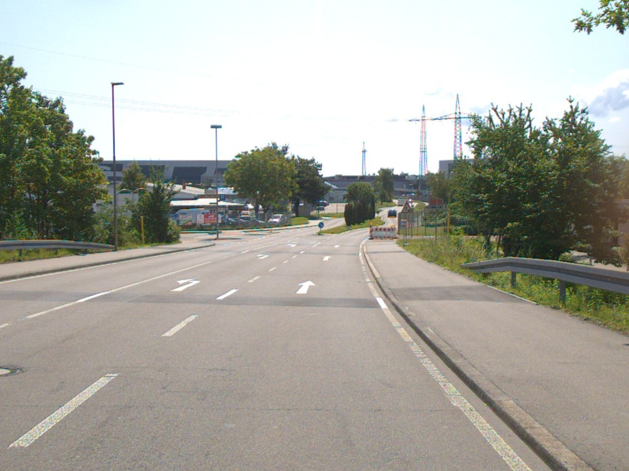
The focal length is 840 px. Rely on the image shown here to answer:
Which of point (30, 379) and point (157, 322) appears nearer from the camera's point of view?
point (30, 379)

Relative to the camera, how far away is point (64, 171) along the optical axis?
4020 centimetres

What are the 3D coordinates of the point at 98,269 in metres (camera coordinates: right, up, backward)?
(-7.28, -1.09, -28.14)

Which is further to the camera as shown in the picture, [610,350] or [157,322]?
[157,322]

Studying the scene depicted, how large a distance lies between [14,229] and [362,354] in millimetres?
26284

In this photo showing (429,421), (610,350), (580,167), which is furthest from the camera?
(580,167)

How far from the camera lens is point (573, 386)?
24.7 feet

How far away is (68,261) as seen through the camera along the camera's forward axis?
31085 mm

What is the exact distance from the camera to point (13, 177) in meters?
33.9

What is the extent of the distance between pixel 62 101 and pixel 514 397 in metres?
37.0

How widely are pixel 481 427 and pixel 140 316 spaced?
8429 millimetres

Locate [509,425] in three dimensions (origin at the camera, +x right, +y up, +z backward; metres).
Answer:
(1.52, -1.41, -6.54)

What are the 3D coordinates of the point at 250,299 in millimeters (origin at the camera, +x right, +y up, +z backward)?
(-1328, -1266, -17326)

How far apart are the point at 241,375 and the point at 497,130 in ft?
103

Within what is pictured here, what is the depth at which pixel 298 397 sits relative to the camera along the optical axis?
7.54 meters

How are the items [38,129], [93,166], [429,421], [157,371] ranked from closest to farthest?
[429,421]
[157,371]
[38,129]
[93,166]

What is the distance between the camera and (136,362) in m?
9.32

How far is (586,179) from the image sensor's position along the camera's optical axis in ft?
91.3

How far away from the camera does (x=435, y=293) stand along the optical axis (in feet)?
58.9

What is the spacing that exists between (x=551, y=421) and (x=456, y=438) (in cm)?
74

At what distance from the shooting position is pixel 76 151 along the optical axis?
40.2 m

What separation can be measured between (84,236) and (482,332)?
114 feet

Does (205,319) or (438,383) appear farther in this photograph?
(205,319)
